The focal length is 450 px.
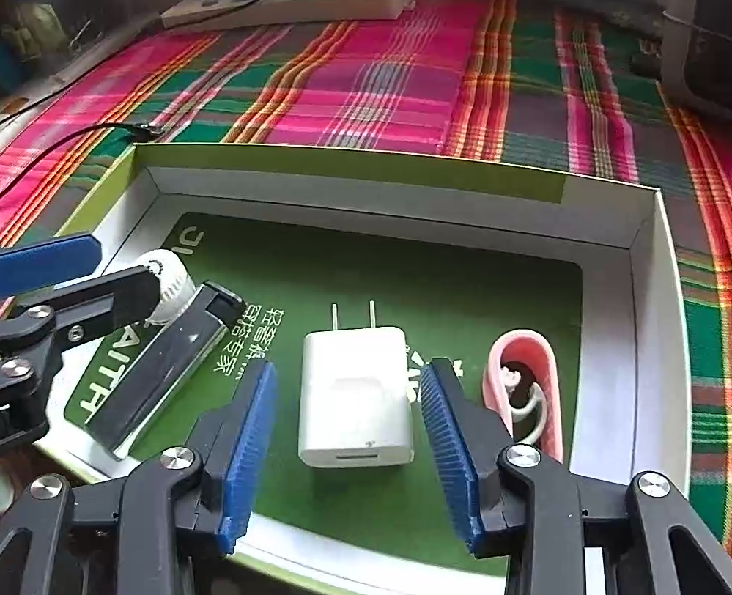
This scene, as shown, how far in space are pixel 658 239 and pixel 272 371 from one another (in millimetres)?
135

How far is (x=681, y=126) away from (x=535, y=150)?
0.116m

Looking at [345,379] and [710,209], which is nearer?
[345,379]

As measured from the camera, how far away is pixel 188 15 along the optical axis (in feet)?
1.202

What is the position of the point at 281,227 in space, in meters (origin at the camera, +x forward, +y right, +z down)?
(0.198, -0.038, -0.031)

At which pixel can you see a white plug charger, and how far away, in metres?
(355, 397), 0.128 metres

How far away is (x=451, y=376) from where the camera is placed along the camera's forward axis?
11.1cm

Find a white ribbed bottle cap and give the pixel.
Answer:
(165, 280)

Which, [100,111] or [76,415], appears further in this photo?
[100,111]

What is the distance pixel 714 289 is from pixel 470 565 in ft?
0.494

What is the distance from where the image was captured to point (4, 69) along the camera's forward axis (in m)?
0.396

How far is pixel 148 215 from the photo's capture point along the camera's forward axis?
217 mm

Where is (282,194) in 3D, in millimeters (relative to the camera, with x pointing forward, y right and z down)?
(200, -38, -47)

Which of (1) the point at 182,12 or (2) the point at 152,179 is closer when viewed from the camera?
(2) the point at 152,179

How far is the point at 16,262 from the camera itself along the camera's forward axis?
0.428 feet

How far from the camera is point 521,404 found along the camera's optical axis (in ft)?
0.423

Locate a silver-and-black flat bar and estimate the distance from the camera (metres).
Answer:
(165, 375), 0.152 metres

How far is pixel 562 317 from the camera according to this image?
156 mm

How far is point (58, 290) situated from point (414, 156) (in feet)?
0.436

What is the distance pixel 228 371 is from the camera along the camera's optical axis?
16.0 centimetres

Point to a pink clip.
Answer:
[524,390]
